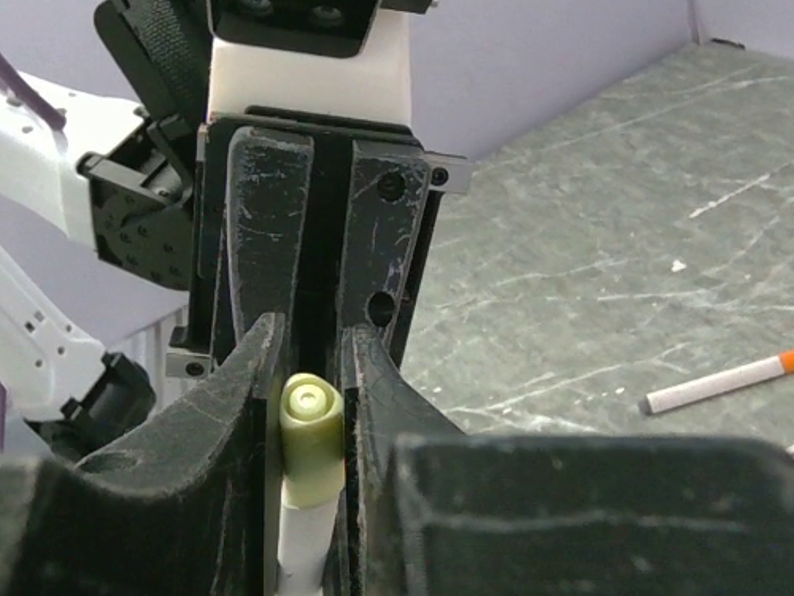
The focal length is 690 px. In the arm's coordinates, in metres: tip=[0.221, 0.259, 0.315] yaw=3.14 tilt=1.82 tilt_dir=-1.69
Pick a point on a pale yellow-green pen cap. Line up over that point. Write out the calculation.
Pale yellow-green pen cap: at (313, 401)
Where the gripper would land: below the image
Offset right in the image ~ 0.002 m
Offset up in the image ~ -0.024 m, ignoring height (the point only appears above the landing spot because of the viewpoint)
Image right, in the arm's axes = (cos(yaw), sin(yaw)) = (cos(3.14), sin(3.14)) = (-1.000, 0.002)
Image up, in the arm's axes = (-sin(yaw), cos(yaw)) = (-0.002, -1.000)
Move = offset right * image right + offset up * image up = 0.002 * (-1.000, 0.002) + (-0.024) * (-0.002, -1.000) = (-0.002, 0.024) m
Goal = tip + move = (0.221, 0.259) + (-0.002, 0.024) = (0.219, 0.283) m
Distance to move = sqrt((-0.002)**2 + 0.024**2) = 0.024 m
Lined up already (within 0.02 m)? 0.024 >= 0.02, so no
